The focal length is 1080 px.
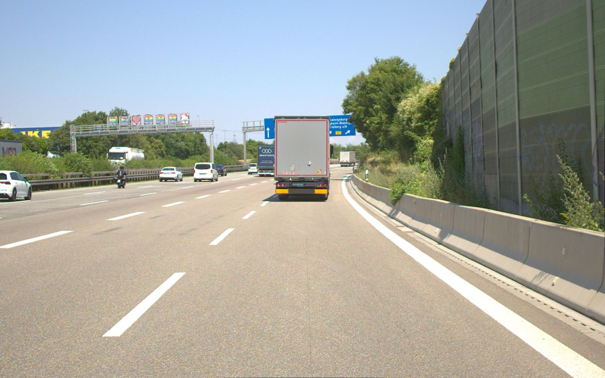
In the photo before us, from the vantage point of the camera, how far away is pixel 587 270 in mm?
12028

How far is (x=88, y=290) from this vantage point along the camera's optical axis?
540 inches

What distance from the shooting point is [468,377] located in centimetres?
789

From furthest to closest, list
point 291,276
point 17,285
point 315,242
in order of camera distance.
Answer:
1. point 315,242
2. point 291,276
3. point 17,285

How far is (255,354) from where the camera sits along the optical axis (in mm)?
8962

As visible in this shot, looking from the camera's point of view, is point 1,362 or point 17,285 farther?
point 17,285

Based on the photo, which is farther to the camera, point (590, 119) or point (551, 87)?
point (551, 87)

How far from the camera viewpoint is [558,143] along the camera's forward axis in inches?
696

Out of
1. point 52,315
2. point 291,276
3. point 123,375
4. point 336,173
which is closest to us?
point 123,375

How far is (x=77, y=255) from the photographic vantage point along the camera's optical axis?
1888cm

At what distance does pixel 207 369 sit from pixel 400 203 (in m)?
29.4

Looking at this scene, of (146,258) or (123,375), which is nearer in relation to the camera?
(123,375)

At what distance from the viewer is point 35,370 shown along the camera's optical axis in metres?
8.23

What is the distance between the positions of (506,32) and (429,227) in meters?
5.47

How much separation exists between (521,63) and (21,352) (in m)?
13.4

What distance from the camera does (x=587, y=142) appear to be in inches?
641

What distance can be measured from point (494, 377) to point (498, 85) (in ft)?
58.6

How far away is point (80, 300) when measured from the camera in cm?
1265

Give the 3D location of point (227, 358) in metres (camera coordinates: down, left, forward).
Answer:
(1.40, 0.60, 8.77)

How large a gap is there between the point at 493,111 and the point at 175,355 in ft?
63.5

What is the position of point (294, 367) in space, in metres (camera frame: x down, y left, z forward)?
(1.39, 0.04, 8.32)

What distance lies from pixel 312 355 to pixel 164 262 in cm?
902

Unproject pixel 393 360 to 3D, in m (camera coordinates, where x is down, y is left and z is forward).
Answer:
(1.41, -0.75, 8.71)
